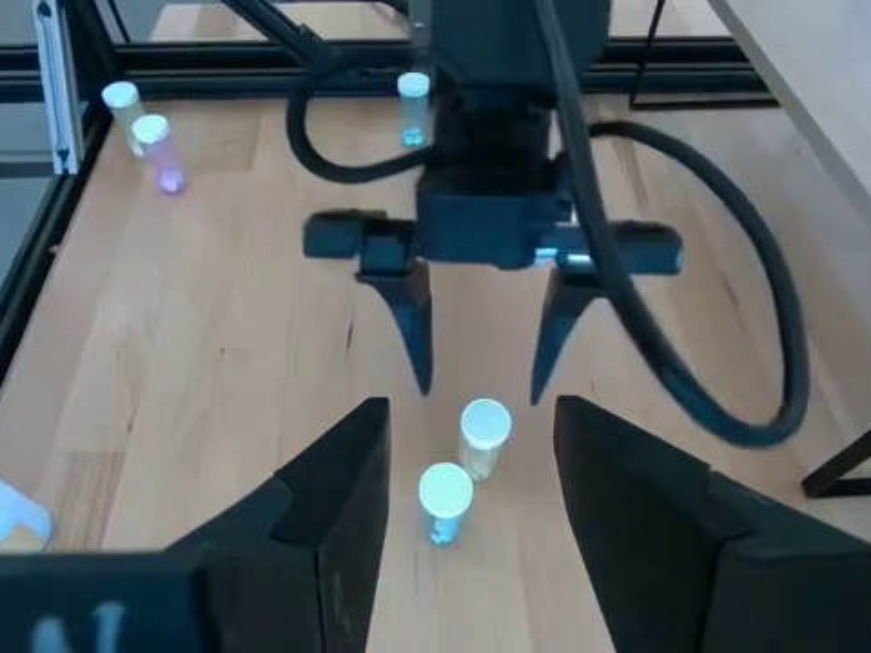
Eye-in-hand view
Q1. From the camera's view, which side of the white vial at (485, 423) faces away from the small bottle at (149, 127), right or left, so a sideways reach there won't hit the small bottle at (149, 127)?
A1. right

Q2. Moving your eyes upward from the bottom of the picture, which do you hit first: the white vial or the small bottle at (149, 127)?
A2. the white vial

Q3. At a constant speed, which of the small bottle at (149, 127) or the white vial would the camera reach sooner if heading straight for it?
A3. the white vial

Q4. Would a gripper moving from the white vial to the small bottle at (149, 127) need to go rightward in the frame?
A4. no

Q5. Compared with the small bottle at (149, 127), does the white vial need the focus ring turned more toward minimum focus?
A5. yes

